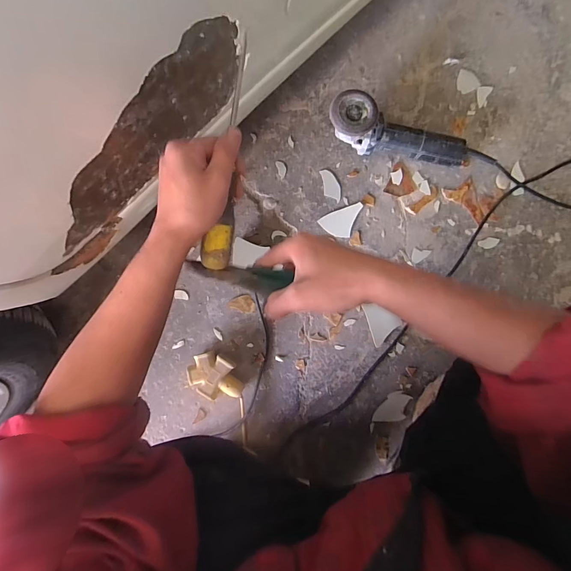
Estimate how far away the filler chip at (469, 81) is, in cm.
73.3
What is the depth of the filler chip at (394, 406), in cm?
68.9
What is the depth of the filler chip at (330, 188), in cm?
72.6
